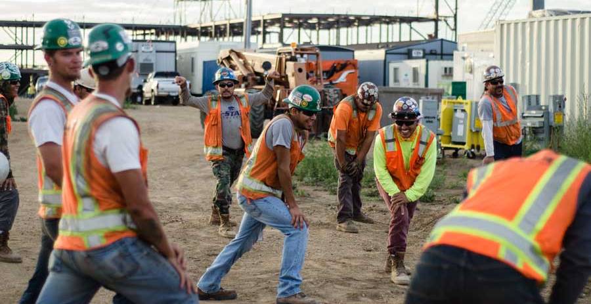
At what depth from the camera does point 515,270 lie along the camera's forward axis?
3.22 m

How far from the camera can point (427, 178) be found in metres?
7.76

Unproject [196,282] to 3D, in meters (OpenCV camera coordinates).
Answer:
(-0.91, 1.20, 7.96)

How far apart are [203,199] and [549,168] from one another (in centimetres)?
1038

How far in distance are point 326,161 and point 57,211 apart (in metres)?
10.4

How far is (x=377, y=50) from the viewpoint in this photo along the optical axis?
133 feet

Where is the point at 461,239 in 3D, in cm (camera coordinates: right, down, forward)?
(63, 34, 330)

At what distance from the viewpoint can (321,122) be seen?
75.2 feet

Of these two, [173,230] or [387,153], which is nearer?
[387,153]

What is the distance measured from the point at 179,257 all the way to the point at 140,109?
104 feet

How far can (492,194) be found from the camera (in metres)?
3.36

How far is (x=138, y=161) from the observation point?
11.8 ft

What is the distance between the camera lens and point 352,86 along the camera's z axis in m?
25.7

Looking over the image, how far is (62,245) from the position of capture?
3.79 metres

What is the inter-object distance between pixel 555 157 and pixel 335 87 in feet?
71.8

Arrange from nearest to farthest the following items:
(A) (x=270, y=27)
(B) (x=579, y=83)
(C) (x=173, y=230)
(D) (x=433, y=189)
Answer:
(C) (x=173, y=230) < (D) (x=433, y=189) < (B) (x=579, y=83) < (A) (x=270, y=27)

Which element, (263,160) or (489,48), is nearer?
(263,160)

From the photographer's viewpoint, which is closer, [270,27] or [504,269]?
[504,269]

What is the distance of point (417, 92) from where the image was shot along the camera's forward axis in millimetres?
21016

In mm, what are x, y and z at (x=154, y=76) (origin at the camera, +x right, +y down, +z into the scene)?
(-6826, -3660, 41969)

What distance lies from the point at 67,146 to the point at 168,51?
42.2 metres

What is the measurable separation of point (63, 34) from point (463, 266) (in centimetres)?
276

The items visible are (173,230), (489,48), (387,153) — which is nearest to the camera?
(387,153)
